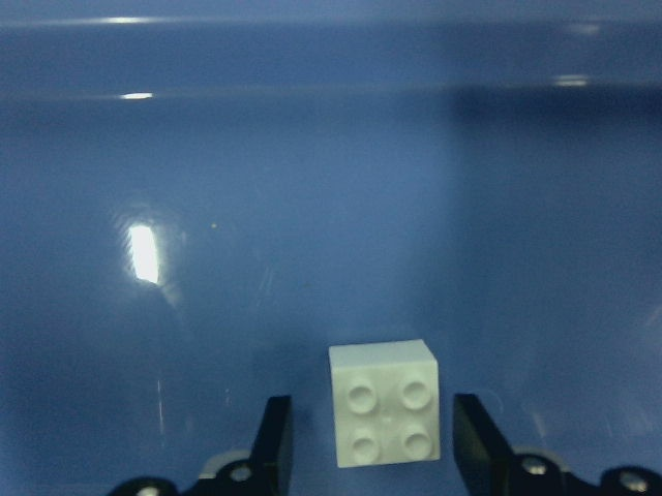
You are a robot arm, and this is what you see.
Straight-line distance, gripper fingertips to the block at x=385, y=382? 2.6 centimetres
